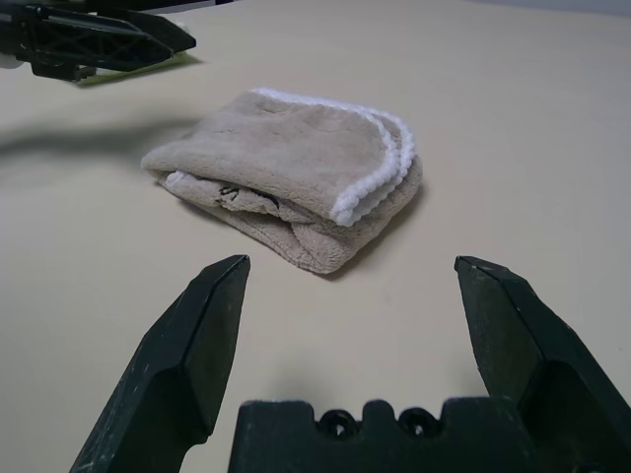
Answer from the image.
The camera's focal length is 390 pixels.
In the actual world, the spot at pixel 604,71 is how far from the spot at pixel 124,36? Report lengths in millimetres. 528mm
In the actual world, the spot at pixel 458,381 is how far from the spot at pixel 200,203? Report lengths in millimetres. 171mm
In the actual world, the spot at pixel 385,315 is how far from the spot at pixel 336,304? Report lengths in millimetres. 24mm
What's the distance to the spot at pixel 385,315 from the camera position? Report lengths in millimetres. 181mm
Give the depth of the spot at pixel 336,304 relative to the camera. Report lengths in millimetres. 188mm
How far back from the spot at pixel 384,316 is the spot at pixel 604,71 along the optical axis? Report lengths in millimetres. 282mm
